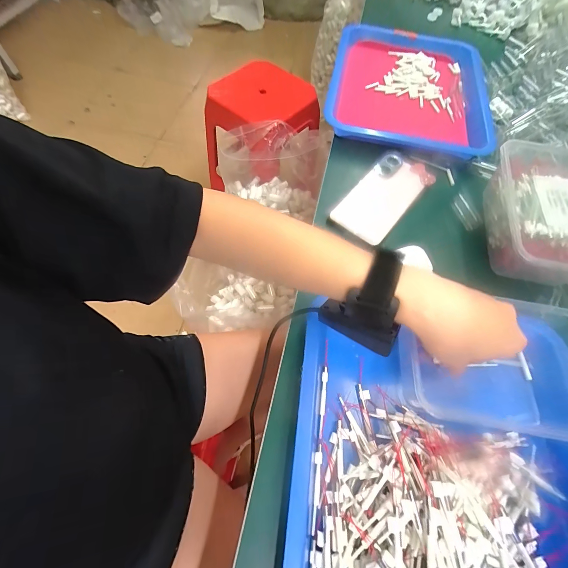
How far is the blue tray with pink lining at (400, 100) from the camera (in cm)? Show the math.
Edge pixels: (325, 96), (494, 127)
True size across the line of sight ≈ 31.8 cm
Size in pixels = √((494 − 325)² + (127 − 96)²) = 172 px
Focal length ≈ 280 px
Distance from the camera = focal length × true size ÷ size in pixels = 280 × 31.8 ÷ 172 = 51.8 cm
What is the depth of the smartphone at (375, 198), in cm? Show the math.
Edge pixels: (418, 162), (352, 234)
True size across the line of sight ≈ 14.3 cm
Size in pixels = √((418 − 352)² + (234 − 162)²) = 98 px
Distance from the camera = focal length × true size ÷ size in pixels = 280 × 14.3 ÷ 98 = 40.9 cm
